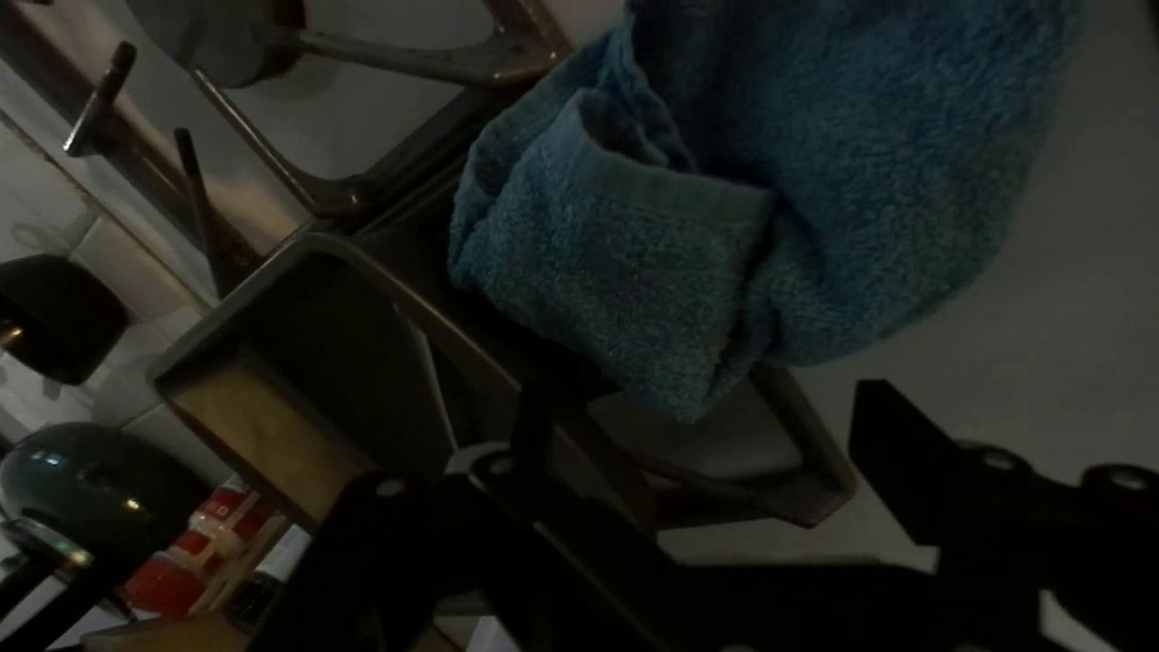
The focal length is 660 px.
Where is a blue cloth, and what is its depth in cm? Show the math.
Position in the image: (625, 244)
Opposite edges: (454, 210), (1013, 210)
Span in pixels = 1013 - 454 = 559 px
True span ≈ 17.4 cm
Depth = focal length * true span / span in pixels = 660 * 17.4 / 559 = 20.5 cm
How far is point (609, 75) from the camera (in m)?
0.21
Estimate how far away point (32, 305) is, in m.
0.44
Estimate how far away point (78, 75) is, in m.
0.35
